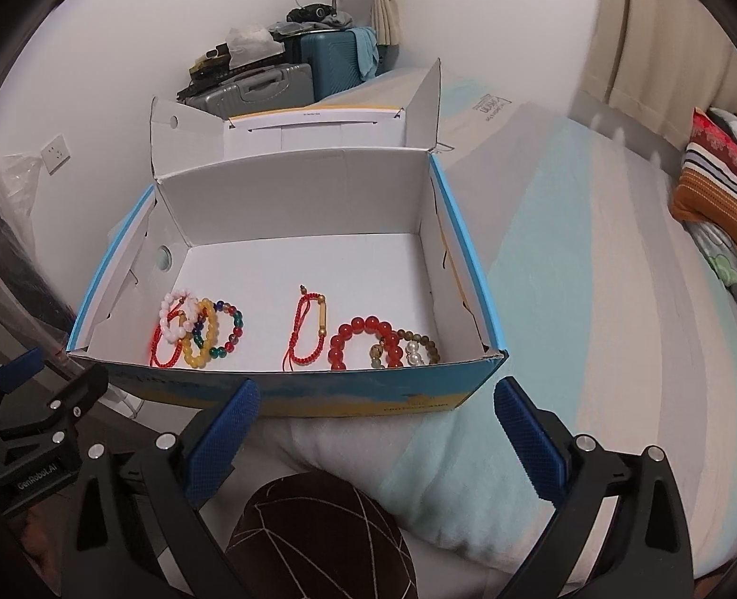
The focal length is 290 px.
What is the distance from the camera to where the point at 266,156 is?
27.0 centimetres

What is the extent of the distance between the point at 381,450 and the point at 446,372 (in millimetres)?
116

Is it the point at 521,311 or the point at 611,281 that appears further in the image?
the point at 611,281

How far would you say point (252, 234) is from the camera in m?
0.354

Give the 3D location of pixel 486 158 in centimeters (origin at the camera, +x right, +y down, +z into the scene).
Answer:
(25.4, -30.7, 54.4)

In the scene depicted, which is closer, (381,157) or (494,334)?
(494,334)

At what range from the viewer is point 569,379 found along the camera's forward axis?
24.5cm

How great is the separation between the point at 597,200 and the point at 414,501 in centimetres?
68.1

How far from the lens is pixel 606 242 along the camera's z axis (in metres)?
0.390

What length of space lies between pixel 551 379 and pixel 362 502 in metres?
0.219

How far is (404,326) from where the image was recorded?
28.8cm

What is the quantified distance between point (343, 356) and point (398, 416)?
0.075 m

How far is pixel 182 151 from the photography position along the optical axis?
0.319 meters

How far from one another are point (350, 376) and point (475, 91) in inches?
45.75

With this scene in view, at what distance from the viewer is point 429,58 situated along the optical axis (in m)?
0.955

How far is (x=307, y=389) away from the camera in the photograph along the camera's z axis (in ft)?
0.545

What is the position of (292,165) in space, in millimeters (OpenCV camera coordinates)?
(-82, -143, 283)

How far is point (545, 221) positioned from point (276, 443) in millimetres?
493

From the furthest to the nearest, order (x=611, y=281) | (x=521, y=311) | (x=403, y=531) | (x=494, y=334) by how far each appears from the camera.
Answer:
(x=611, y=281)
(x=521, y=311)
(x=403, y=531)
(x=494, y=334)

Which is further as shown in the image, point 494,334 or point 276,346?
point 276,346

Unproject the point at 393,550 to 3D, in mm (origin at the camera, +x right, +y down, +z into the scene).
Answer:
(18, 214, 180)

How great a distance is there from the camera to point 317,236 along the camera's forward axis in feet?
1.196

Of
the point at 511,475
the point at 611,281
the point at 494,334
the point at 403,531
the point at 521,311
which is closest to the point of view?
the point at 494,334
